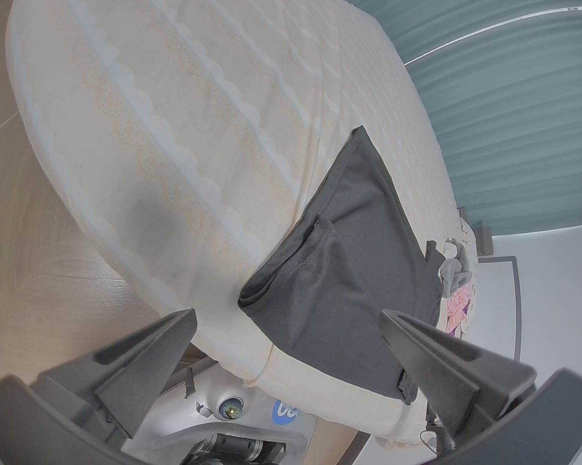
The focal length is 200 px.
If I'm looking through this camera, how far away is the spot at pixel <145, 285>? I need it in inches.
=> 4.6 in
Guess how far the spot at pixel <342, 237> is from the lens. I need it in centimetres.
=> 24.2 cm
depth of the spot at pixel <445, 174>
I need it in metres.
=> 1.038 m
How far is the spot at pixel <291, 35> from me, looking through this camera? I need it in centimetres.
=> 22.2 cm
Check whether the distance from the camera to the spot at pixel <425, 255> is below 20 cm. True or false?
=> False
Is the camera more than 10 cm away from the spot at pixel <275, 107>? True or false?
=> True
